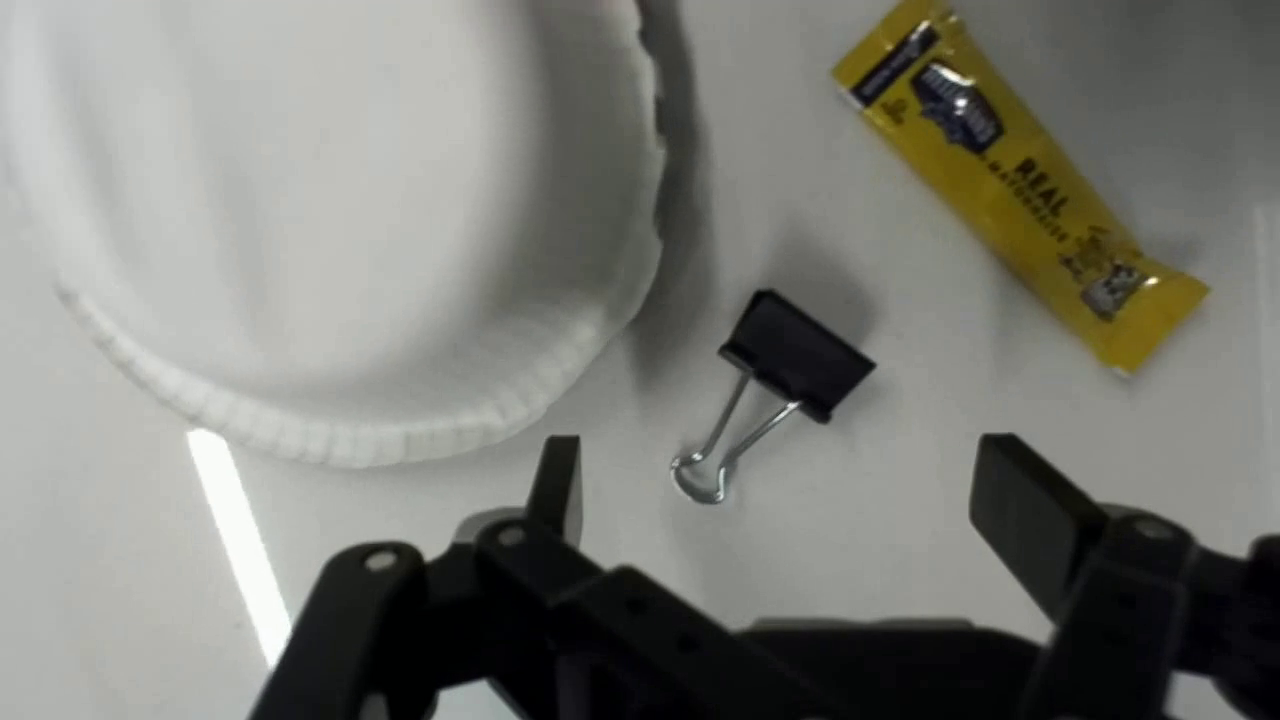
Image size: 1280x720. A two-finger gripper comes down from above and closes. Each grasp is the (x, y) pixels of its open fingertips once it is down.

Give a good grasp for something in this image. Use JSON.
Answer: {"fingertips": [[723, 430], [849, 286]]}

